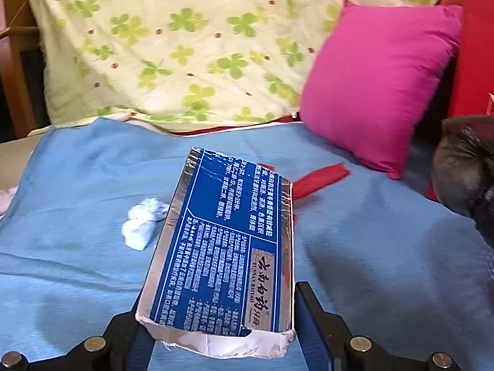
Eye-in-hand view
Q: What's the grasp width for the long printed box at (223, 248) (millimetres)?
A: 56
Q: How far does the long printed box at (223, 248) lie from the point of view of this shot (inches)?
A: 4.4
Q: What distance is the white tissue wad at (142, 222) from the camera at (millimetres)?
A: 370
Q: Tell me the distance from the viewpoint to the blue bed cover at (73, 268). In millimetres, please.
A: 340
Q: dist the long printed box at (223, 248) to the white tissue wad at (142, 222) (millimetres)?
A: 279
